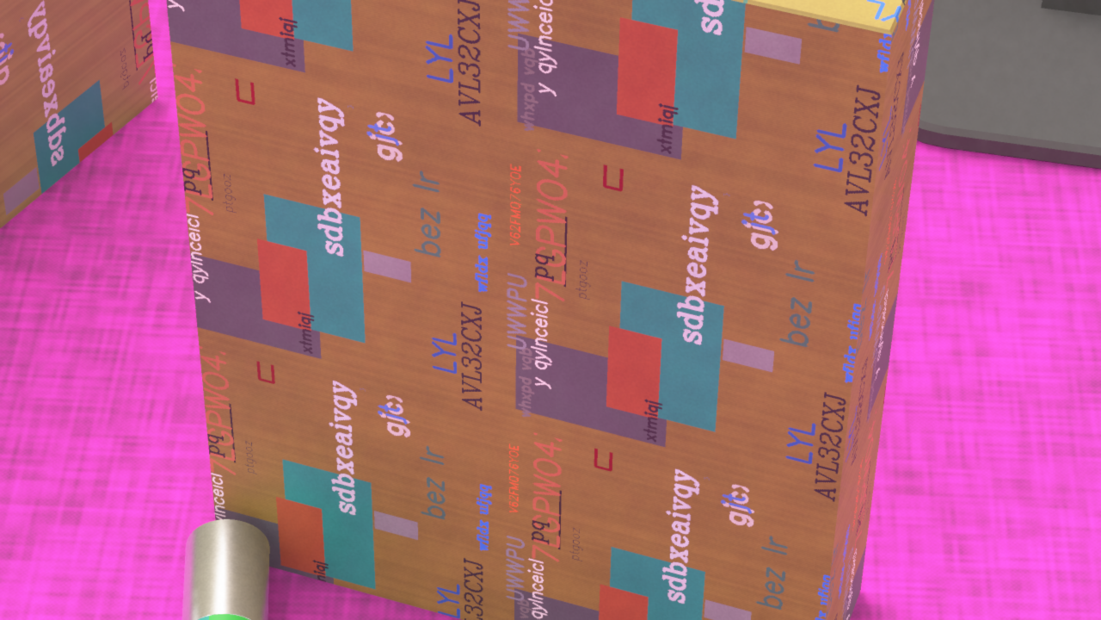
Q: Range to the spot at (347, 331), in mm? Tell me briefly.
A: That's 837 millimeters.
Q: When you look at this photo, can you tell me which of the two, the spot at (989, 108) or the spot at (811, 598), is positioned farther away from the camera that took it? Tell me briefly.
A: My answer is the spot at (989, 108).
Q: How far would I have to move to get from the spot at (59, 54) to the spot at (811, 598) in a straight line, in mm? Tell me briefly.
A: It comes to 354 millimeters.
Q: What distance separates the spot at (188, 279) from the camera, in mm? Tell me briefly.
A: 1020 millimeters or so.
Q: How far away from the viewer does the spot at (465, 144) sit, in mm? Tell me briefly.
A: Looks like 775 millimeters.
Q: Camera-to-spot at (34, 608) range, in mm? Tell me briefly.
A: I'd say 906 millimeters.
